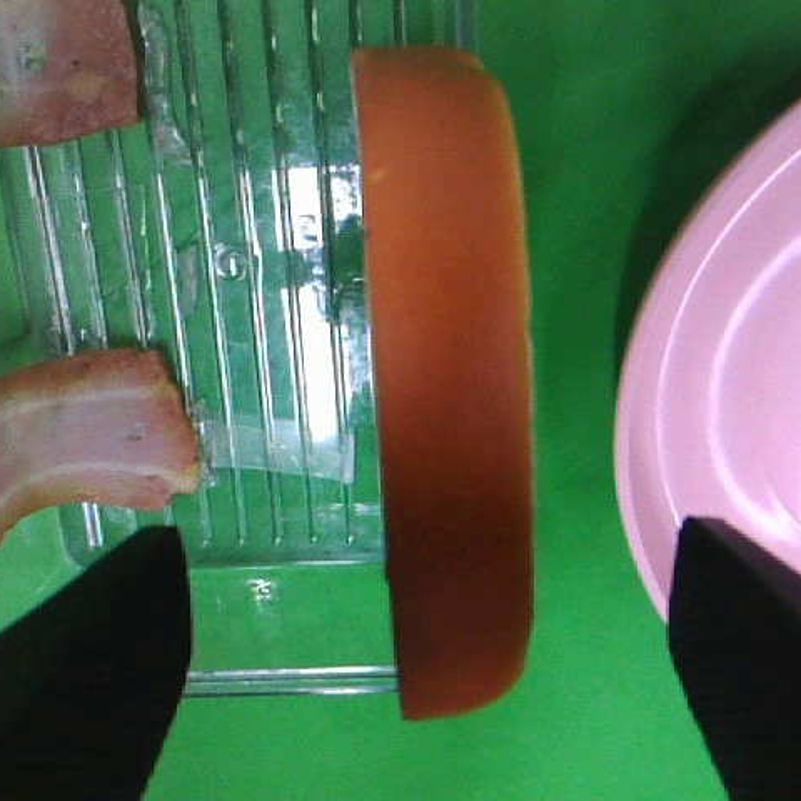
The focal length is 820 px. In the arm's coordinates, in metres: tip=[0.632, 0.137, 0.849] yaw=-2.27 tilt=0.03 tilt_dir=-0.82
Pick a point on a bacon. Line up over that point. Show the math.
Bacon: at (90, 426)
Spot straight below the gripper: (426, 580)
Error right in the picture ≈ -0.091 m
Error up in the picture ≈ -0.026 m (measured in the arm's xy plane; from this camera angle, the point appears above the landing spot)
Picture right, in the arm's axes = (cos(yaw), sin(yaw)) = (cos(-2.27), sin(-2.27)) = (-0.644, -0.765)
Picture up, in the arm's axes = (-sin(yaw), cos(yaw)) = (0.765, -0.644)
Move = error right × picture right + error up × picture up = -0.091 × (-0.644, -0.765) + (-0.026) × (0.765, -0.644) = (0.039, 0.086) m
Goal = tip + move = (0.632, 0.137) + (0.039, 0.086) = (0.671, 0.223) m
Length of the move = √(0.039² + 0.086²) = 0.094 m
Lined up already (within 0.02 m)? 0.094 ≥ 0.02, so no
